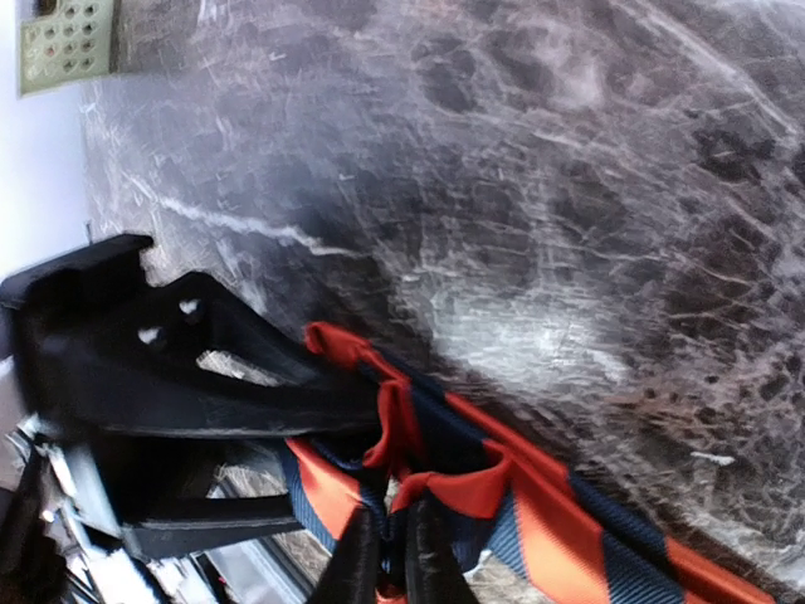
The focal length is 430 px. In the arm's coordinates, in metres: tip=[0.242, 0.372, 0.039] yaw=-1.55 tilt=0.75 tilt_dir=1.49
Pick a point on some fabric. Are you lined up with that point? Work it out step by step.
Fabric: pixel (507, 497)
Going straight down, the gripper lands at: (439, 482)
Offset right in the picture ~ 0.019 m
Offset up in the picture ~ 0.007 m, after correcting for the viewing angle (in raw pixels, the point is below the landing spot)
Picture right, in the arm's axes = (cos(yaw), sin(yaw)) = (cos(-1.55), sin(-1.55)) = (0.021, -1.000)
Picture up, in the arm's axes = (-sin(yaw), cos(yaw)) = (1.000, 0.021)
Move = offset right * picture right + offset up * picture up = 0.019 * (0.021, -1.000) + 0.007 * (1.000, 0.021) = (0.007, -0.019) m
New position = tip + move = (0.242, 0.372) + (0.007, -0.019) = (0.249, 0.353) m
Length of the move = sqrt(0.007**2 + (-0.019)**2) = 0.02025 m
Lined up (within 0.02 m)? 0.02025 >= 0.02, so no
